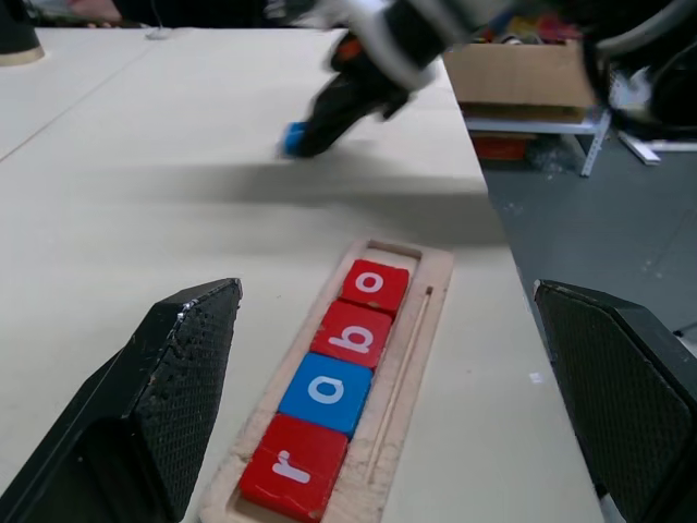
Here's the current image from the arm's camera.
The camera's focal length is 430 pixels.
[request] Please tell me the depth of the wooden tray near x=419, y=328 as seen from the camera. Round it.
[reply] 21cm
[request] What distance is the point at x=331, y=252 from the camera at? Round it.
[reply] 26cm
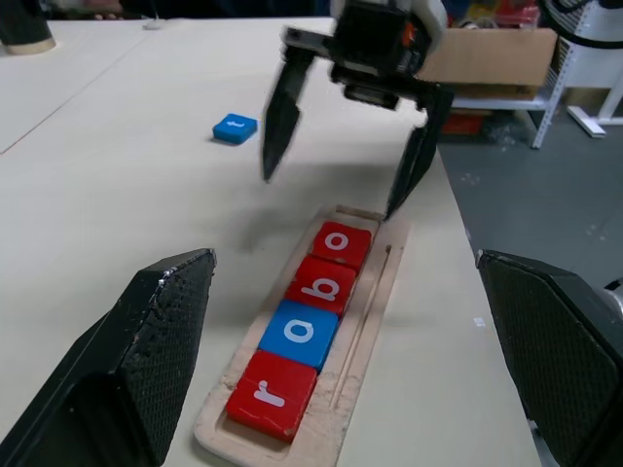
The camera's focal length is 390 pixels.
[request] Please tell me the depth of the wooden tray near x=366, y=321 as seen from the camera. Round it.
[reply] 20cm
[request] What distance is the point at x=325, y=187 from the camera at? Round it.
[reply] 29cm
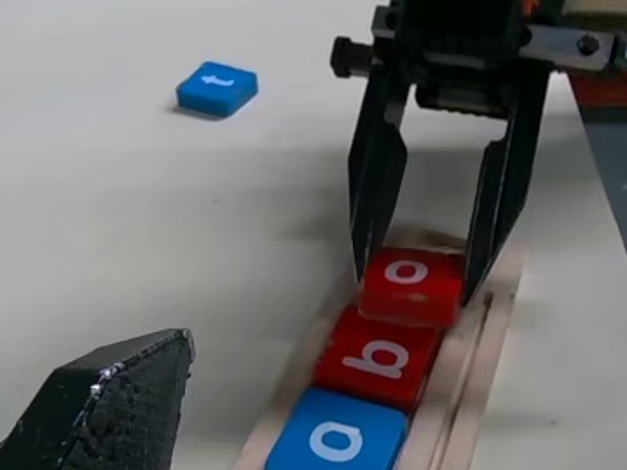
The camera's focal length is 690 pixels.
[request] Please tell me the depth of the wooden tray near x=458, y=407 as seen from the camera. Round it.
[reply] 20cm
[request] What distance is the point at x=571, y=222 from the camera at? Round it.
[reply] 27cm
